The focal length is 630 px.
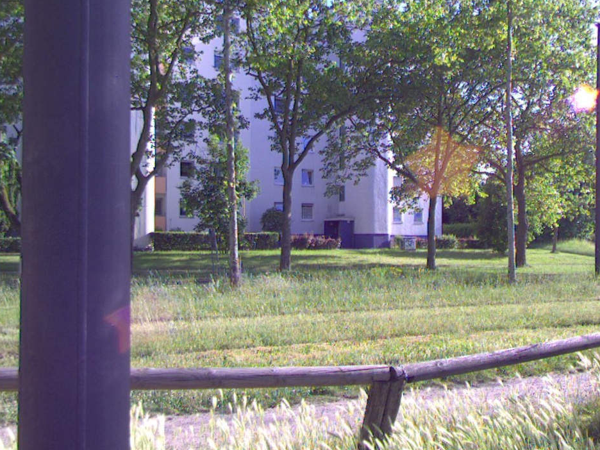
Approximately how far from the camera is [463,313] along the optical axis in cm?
1015

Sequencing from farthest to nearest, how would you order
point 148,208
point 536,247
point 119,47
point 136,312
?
1. point 536,247
2. point 148,208
3. point 136,312
4. point 119,47

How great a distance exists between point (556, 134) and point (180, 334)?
87.6ft

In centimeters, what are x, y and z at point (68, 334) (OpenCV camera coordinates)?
(-280, 128, 779)

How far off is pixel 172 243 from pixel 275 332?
3400 cm

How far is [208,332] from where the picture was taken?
8.53 metres

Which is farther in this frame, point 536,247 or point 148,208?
point 536,247

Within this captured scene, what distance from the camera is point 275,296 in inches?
489

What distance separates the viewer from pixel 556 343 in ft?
24.5

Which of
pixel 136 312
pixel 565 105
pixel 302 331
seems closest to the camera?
pixel 302 331

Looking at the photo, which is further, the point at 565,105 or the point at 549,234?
the point at 549,234

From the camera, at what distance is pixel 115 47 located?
6.82 feet

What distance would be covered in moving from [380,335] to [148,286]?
7.26 meters

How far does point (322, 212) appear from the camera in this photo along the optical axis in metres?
53.9

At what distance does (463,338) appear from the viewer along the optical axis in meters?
8.26

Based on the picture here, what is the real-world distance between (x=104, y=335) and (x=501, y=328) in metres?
5.50

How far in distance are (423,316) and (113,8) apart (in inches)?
337

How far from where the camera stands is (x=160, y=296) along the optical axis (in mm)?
11600

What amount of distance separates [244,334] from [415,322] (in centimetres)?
293

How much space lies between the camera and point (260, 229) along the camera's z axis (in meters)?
44.9

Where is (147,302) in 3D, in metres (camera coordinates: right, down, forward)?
(-2.73, 1.35, 11.49)

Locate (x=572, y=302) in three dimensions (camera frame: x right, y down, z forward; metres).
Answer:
(5.07, 1.40, 11.53)

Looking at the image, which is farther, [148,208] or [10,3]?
[148,208]
